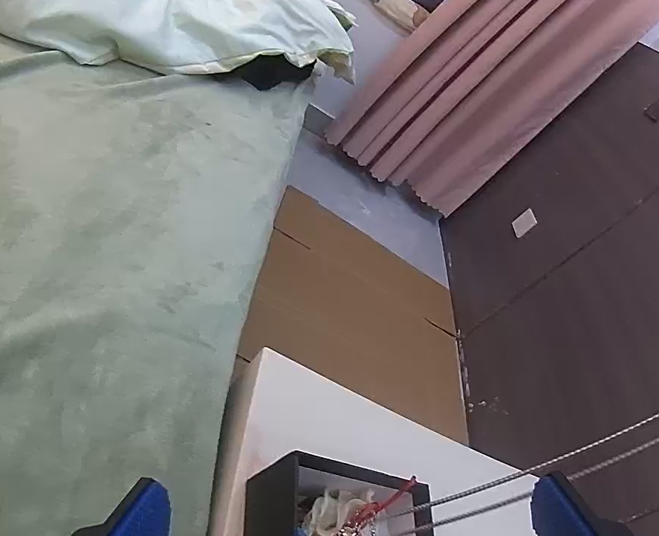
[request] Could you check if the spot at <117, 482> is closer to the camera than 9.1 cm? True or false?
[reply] false
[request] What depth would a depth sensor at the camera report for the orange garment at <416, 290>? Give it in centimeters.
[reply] I'd need a view that shows the orange garment, and this one doesn't.
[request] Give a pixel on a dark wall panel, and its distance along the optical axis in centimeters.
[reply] <649, 283>, 90 cm
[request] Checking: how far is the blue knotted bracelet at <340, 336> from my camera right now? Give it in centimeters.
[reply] I don't see any blue knotted bracelet in this image.
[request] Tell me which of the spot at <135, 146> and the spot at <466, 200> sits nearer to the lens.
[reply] The spot at <135, 146> is nearer.
